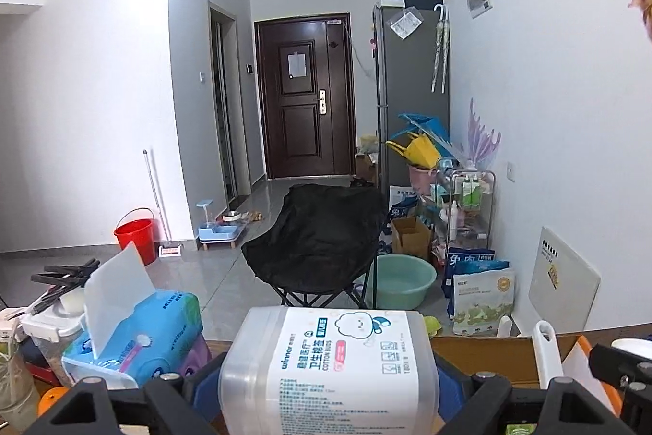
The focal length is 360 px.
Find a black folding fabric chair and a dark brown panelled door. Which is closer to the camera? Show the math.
Black folding fabric chair: at (316, 233), depth ≈ 159.9 cm
Dark brown panelled door: at (303, 92), depth ≈ 401.8 cm
Comparison: 159.9 < 401.8
Answer: black folding fabric chair
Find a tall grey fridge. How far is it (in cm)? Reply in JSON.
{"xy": [410, 92], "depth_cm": 245.7}
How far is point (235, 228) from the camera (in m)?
2.637
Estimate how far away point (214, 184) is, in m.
2.987
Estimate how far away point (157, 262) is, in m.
2.500
